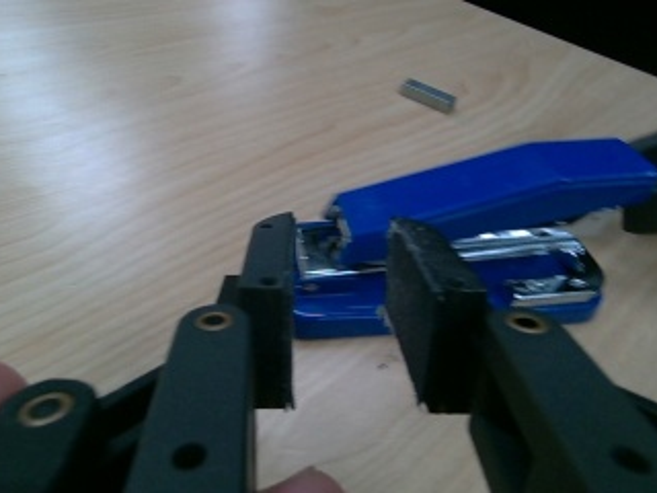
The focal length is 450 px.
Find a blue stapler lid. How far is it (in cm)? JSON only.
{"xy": [534, 183], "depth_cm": 14.7}
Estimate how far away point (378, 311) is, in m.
0.157
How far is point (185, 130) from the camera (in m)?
0.241
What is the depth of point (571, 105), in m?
0.328
